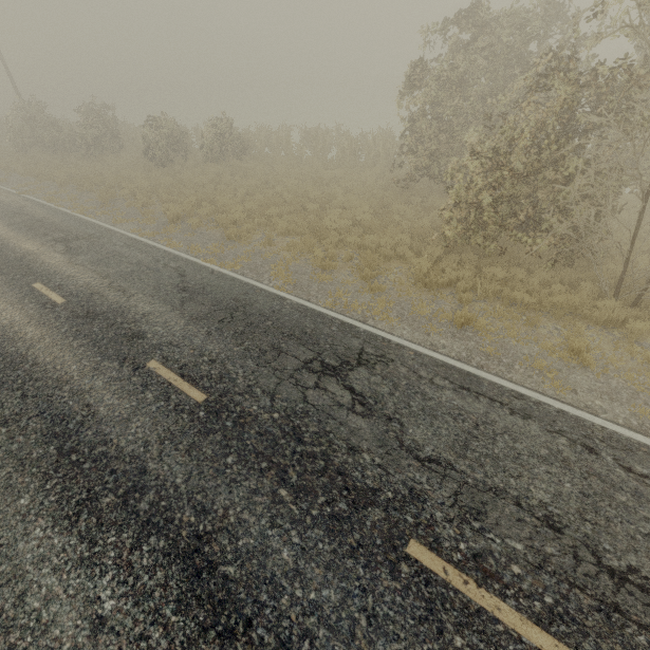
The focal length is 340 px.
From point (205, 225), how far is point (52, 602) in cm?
1208

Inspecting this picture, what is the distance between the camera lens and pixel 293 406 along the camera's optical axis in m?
6.12

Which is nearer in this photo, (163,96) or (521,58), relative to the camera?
(521,58)

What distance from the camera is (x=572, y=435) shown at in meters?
5.59

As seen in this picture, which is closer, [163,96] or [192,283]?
[192,283]

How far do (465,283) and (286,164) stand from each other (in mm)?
14754

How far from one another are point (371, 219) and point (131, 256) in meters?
8.72

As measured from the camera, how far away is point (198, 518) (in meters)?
4.70

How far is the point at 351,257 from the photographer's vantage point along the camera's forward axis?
1085 centimetres

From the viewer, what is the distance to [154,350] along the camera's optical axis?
7.39m

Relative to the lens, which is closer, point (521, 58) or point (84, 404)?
point (84, 404)

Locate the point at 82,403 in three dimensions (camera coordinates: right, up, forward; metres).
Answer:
(-4.54, -1.46, 6.33)

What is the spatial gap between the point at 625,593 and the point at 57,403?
29.4 ft

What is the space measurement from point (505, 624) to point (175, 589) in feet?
12.4

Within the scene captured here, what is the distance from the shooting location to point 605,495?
482 cm

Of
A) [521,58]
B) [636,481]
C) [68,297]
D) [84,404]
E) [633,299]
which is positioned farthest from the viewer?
[521,58]

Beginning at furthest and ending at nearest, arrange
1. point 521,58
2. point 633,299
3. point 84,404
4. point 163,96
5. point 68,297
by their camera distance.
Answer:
point 163,96
point 521,58
point 68,297
point 633,299
point 84,404

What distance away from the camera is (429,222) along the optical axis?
43.0 feet

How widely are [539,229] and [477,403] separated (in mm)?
6184

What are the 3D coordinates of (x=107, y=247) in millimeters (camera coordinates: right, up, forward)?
(-7603, 2700, 11716)

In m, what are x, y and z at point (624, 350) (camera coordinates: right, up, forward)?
(6.46, -0.54, 7.36)

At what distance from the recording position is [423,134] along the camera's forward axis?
43.3ft

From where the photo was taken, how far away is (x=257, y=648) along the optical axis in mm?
3682
